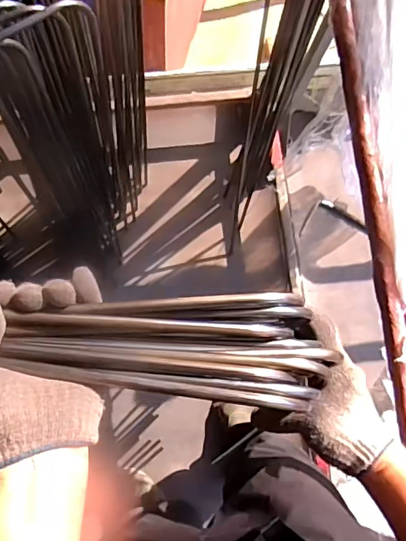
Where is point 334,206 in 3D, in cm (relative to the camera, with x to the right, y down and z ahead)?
(39.2, -19.0, 153.6)

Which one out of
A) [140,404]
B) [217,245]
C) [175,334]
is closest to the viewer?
[175,334]

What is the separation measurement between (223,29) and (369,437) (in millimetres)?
2546

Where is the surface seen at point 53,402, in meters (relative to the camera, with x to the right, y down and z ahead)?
(-0.102, 0.090, 0.323)

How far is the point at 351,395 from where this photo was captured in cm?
45.8

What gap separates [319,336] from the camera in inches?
19.03

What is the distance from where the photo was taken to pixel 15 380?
0.33 m

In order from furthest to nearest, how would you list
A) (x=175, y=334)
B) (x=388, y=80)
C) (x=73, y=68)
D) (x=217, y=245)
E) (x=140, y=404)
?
(x=217, y=245) → (x=140, y=404) → (x=73, y=68) → (x=388, y=80) → (x=175, y=334)

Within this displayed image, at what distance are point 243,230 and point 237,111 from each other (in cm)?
35.2

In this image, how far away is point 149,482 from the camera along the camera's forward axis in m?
1.26

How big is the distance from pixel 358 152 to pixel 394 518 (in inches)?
26.00

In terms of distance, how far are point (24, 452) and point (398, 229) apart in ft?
2.40

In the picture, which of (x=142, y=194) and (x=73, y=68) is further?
(x=142, y=194)

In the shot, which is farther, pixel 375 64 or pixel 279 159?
pixel 279 159

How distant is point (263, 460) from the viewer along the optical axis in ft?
2.58

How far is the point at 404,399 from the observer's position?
81.5 cm

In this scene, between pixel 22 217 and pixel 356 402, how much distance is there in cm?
120.5

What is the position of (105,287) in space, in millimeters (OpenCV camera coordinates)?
(-276, 49, 1359)

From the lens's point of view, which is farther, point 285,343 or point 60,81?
point 60,81

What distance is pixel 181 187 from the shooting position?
1484 millimetres

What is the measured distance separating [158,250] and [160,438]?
0.53m

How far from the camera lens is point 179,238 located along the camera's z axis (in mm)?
1433

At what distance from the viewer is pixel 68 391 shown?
336 mm
